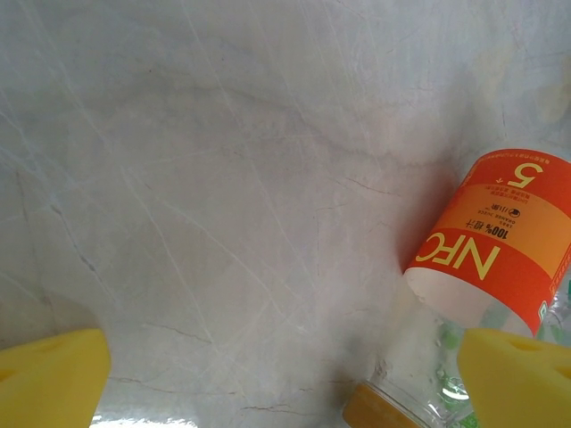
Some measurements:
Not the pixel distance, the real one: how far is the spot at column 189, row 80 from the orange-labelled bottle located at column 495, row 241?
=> Approximately 0.134 m.
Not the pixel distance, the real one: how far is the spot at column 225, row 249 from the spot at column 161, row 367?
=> Approximately 0.040 m.
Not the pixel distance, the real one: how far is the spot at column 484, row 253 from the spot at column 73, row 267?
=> Approximately 0.148 m.
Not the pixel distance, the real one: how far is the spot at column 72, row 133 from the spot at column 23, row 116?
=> Approximately 0.010 m.
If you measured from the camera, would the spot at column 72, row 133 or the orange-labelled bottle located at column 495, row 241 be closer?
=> The spot at column 72, row 133 is nearer.
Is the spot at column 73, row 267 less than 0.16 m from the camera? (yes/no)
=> Yes
